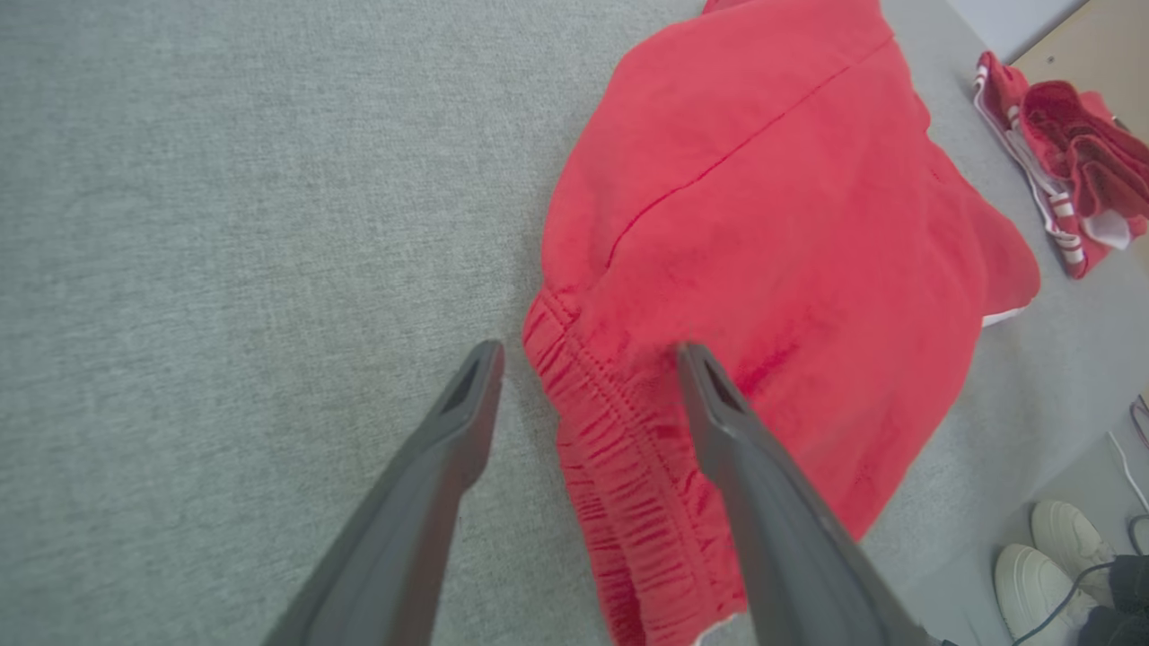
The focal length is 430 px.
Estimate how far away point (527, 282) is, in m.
0.154
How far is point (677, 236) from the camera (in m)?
0.120
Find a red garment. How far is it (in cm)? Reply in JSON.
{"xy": [772, 230], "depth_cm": 13.1}
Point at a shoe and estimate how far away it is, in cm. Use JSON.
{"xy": [1030, 581], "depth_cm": 60.5}
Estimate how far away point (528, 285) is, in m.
0.153
